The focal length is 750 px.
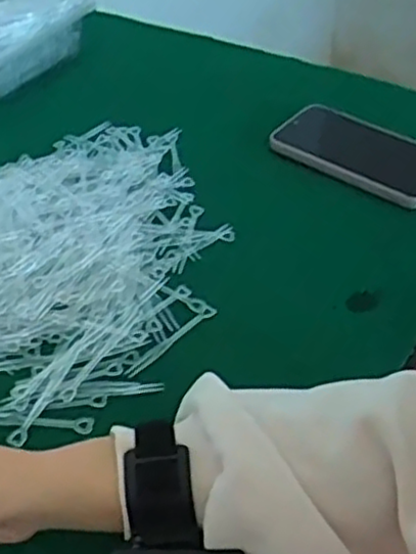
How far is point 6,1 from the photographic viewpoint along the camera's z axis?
2.675 ft

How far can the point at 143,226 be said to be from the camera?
614 millimetres

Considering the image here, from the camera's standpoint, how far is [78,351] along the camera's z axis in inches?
20.76

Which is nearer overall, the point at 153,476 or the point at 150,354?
the point at 153,476

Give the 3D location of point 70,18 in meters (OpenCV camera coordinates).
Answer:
(-0.141, -0.262, 0.781)

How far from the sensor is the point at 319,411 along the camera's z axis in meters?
0.393

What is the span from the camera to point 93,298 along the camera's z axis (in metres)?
0.558

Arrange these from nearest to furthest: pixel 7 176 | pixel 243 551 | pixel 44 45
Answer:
pixel 243 551
pixel 7 176
pixel 44 45

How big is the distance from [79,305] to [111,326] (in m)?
0.034

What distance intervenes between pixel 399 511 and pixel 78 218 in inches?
14.08

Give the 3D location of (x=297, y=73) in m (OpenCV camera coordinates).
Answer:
(0.098, -0.220, 0.825)

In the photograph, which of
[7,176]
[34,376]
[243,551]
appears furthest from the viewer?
[7,176]

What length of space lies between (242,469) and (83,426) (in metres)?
0.148

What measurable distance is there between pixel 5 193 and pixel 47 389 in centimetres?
20.2

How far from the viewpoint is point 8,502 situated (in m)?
0.384

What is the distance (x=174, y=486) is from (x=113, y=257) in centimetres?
24.1

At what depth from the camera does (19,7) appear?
31.28 inches

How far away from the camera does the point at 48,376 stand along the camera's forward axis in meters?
0.513

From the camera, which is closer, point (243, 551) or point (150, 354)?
point (243, 551)

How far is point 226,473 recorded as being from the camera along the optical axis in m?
0.374

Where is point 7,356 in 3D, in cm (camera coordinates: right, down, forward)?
(-14.3, 5.7, 53.2)

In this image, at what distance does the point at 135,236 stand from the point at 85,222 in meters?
0.045

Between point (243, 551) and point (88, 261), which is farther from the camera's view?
point (88, 261)
